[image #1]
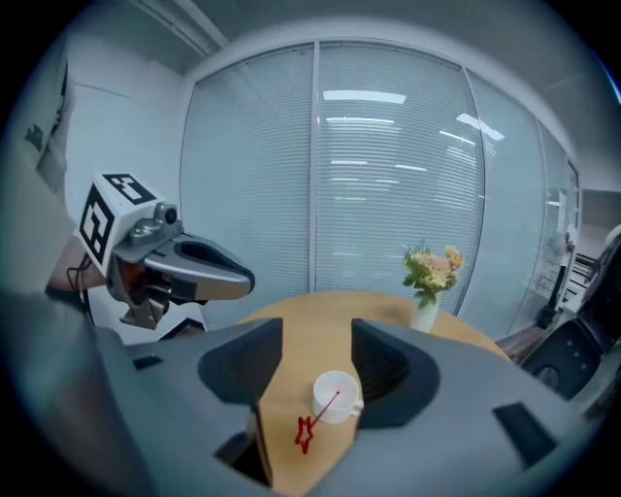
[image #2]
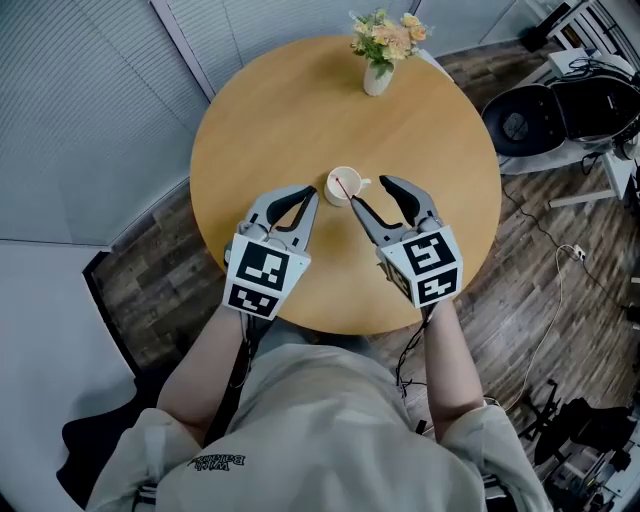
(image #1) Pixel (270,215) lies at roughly 0.822 meters from the camera.
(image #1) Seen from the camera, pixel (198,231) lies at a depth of 0.940 meters.
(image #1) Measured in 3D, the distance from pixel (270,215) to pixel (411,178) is 0.808 meters.
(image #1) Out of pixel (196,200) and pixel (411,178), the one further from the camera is pixel (196,200).
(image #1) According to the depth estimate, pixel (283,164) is 0.746 meters from the camera.
